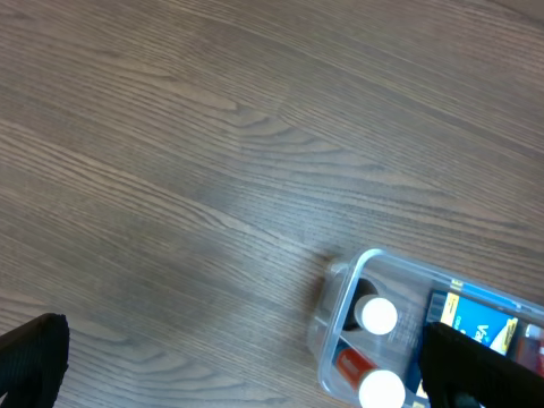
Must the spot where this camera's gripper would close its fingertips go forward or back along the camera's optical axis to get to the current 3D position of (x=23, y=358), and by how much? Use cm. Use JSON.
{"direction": "back", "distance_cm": 2.2}

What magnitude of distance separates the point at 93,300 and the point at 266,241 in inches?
7.73

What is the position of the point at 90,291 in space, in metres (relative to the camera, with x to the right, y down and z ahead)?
(-0.194, 0.094, 0.376)

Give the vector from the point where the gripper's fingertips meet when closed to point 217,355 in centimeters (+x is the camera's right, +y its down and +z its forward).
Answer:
(-5.1, 12.9, 29.7)

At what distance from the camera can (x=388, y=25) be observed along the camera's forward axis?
0.461 m

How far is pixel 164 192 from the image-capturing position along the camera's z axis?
15.69 inches

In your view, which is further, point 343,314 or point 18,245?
point 18,245

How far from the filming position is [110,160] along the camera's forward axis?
0.392 m

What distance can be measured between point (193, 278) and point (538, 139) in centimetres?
45.2

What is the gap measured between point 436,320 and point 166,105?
0.377 meters

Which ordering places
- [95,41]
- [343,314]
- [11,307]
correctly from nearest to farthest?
[343,314], [11,307], [95,41]

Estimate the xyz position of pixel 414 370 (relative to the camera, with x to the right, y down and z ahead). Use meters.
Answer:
(0.157, 0.184, 0.418)

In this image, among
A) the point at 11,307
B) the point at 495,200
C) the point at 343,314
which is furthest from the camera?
the point at 495,200

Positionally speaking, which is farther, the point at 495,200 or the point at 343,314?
the point at 495,200

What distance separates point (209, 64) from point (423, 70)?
260 mm

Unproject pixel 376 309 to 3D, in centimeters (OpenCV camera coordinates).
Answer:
(8.4, 8.6, 30.4)

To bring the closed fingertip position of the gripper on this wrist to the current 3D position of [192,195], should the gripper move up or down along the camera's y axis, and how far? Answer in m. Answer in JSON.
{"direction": "up", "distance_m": 0.043}

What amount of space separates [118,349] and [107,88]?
11.23 inches

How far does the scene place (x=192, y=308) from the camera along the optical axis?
39.2 centimetres

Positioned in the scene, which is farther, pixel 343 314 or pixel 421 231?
pixel 421 231

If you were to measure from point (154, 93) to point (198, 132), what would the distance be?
0.219 ft

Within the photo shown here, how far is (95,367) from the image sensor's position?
1.215 feet

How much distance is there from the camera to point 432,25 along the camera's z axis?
1.543 feet

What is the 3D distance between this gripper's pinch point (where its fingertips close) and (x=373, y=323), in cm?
23.6

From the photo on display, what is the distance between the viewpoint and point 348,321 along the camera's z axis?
346 mm

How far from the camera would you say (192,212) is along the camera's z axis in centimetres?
40.1

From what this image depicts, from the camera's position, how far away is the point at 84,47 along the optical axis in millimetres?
400
